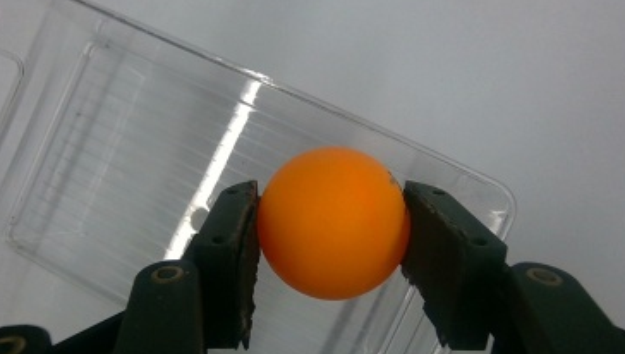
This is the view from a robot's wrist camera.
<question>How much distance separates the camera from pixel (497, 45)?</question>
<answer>The depth is 221 millimetres.</answer>
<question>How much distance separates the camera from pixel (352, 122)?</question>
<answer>The depth is 227 millimetres.</answer>
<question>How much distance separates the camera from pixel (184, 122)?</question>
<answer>The depth is 237 millimetres.</answer>
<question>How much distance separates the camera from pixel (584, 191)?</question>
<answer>The depth is 211 millimetres.</answer>
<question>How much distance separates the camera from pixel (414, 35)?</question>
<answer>The depth is 226 millimetres.</answer>
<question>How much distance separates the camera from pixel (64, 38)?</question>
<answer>The depth is 253 millimetres.</answer>
